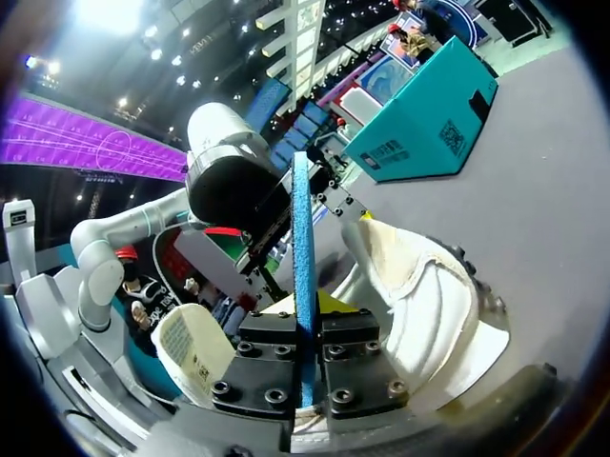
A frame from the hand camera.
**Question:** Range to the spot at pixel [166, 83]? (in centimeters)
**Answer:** Roughly 366.4 cm

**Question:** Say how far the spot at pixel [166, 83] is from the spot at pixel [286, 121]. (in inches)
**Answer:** Roughly 194.4 in

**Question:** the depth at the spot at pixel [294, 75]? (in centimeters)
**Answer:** Roughly 666.4 cm

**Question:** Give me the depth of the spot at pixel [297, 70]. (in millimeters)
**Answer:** Roughly 6732 mm

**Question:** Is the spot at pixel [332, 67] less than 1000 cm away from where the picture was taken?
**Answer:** Yes

